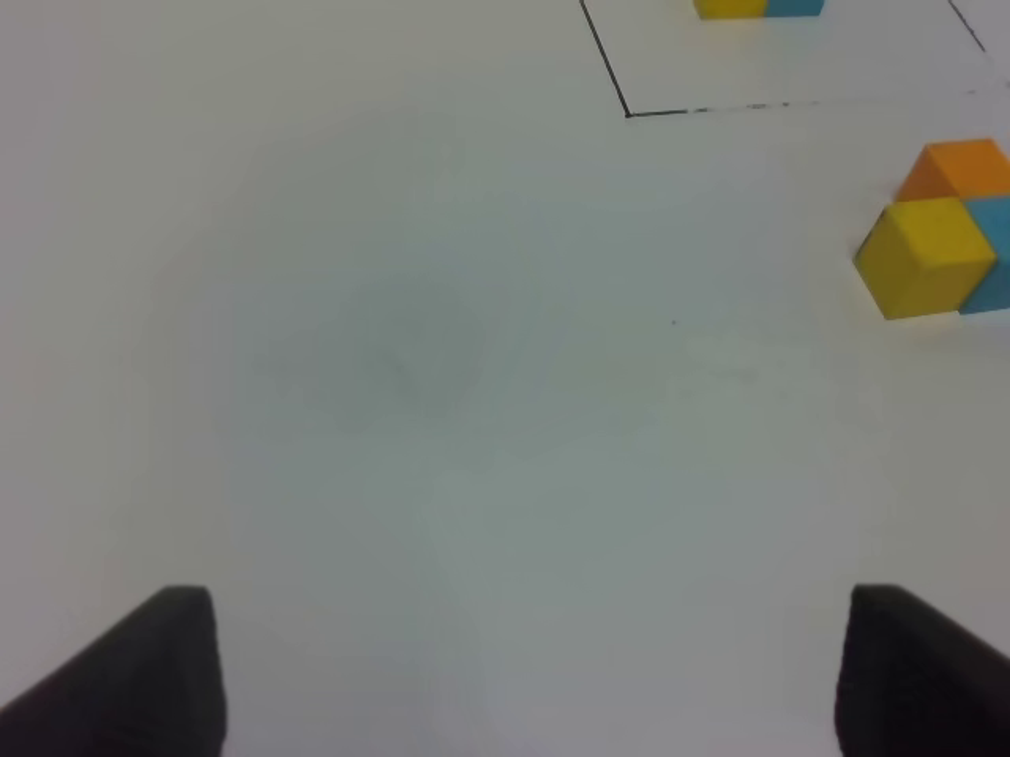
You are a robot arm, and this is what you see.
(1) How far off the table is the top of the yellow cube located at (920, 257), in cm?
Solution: 4.1 cm
